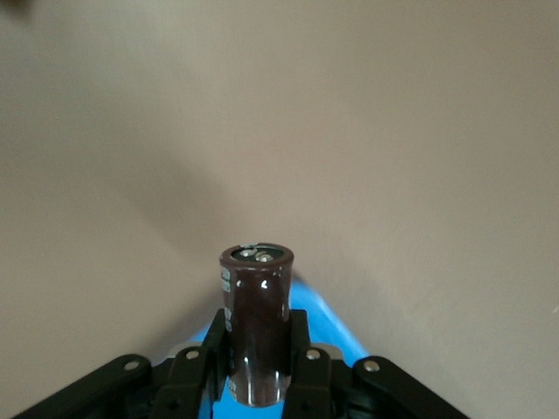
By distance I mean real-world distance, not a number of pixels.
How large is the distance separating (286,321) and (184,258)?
149 millimetres

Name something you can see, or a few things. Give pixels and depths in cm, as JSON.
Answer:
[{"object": "dark brown capacitor", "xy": [257, 297], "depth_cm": 12.3}]

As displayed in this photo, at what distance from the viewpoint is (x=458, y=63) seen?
0.847 ft

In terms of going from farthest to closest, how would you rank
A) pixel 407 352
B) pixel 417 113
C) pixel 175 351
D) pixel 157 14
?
pixel 407 352
pixel 417 113
pixel 157 14
pixel 175 351

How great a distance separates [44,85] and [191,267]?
167 millimetres

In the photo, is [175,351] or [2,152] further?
[2,152]

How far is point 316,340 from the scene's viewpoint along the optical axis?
255 mm

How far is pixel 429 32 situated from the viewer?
0.254 metres

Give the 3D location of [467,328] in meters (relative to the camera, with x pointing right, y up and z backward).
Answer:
(0.158, -0.099, -0.287)

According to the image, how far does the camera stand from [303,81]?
25.1 cm

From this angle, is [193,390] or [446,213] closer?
[193,390]

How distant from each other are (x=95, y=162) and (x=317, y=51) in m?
0.183

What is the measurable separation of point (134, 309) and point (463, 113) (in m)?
0.300

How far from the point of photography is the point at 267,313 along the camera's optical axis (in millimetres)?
126

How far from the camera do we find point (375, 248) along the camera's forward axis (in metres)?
0.271

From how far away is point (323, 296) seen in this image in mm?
273

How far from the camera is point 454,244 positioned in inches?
10.87

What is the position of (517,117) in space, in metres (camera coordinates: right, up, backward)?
(0.187, 0.076, -0.267)
